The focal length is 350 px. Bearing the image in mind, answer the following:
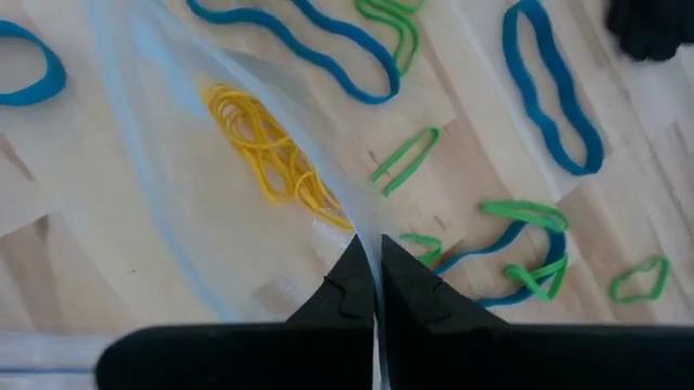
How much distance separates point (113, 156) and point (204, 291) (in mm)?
98

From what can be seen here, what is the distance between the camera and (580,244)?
30.4 cm

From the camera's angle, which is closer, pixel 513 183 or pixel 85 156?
pixel 85 156

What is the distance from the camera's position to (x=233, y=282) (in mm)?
223

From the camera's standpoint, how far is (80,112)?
20.4 cm

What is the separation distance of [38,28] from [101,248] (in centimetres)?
13.2

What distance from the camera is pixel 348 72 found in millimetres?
252

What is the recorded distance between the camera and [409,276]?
0.076 m

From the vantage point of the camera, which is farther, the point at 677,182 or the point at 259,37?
the point at 677,182

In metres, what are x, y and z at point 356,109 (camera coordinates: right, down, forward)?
(0.008, -0.061, 0.252)

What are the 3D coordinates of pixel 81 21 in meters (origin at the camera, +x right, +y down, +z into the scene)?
(-0.157, -0.103, 0.206)

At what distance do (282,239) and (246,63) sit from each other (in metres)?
0.120

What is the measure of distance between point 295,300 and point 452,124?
0.581 feet

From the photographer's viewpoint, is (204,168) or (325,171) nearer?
(204,168)

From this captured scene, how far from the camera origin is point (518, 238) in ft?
0.931

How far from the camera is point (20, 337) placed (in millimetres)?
190

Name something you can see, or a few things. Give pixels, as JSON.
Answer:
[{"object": "clear bag", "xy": [163, 185]}]

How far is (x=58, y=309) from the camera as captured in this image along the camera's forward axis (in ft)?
0.642
